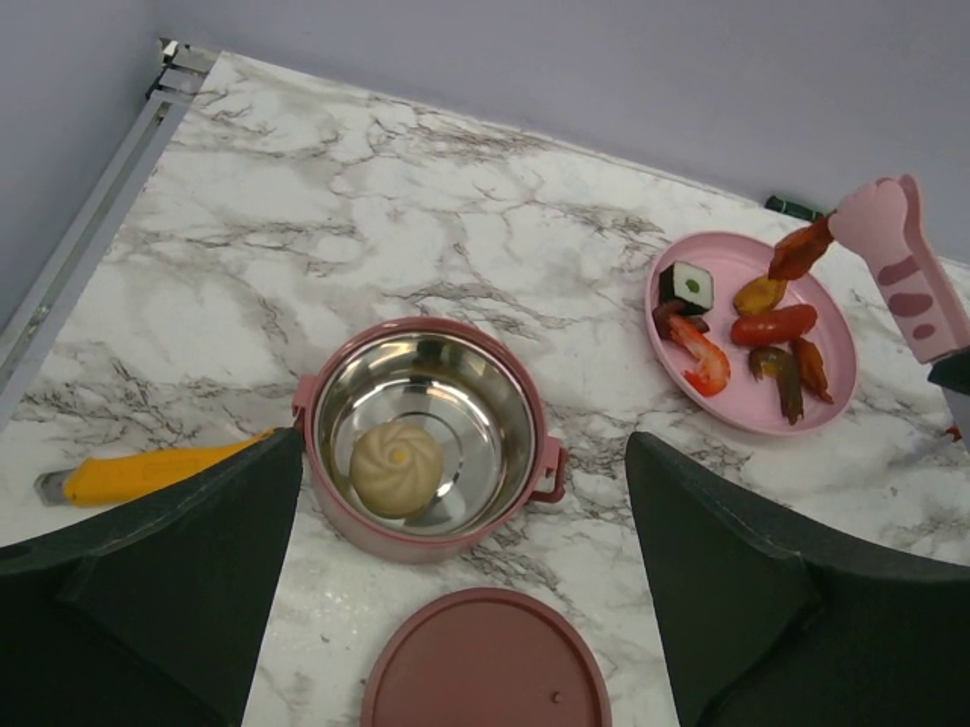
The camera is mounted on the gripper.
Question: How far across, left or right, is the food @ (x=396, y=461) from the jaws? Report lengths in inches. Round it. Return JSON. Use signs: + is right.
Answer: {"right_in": -2}

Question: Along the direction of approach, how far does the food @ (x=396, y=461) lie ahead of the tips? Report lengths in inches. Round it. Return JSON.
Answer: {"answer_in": 4}

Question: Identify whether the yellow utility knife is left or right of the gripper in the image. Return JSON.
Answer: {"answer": "left"}

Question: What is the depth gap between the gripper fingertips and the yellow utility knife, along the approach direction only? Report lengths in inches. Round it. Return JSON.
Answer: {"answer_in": 4}

